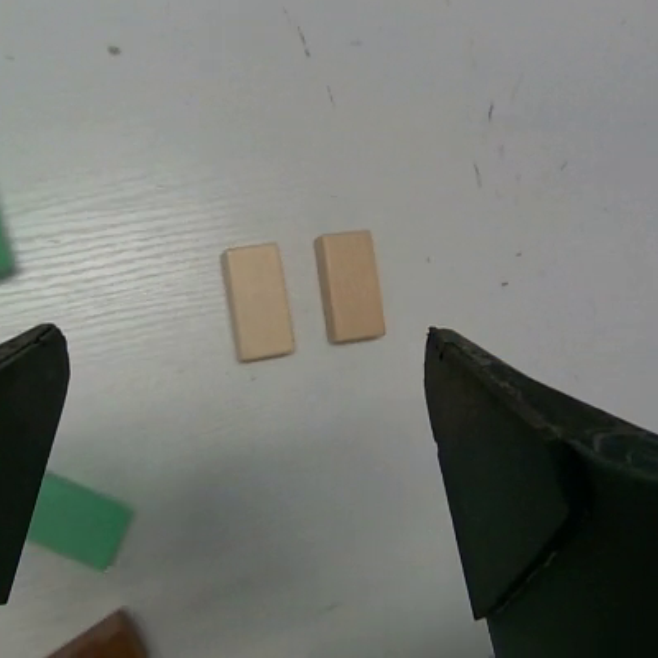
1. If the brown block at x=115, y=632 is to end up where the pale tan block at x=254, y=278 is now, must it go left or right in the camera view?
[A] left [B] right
B
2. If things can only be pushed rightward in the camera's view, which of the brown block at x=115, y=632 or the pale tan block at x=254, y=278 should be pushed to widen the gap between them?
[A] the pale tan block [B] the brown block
A
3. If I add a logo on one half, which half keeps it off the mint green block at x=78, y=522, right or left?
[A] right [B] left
A
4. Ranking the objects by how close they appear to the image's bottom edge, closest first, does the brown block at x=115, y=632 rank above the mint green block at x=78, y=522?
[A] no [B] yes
B
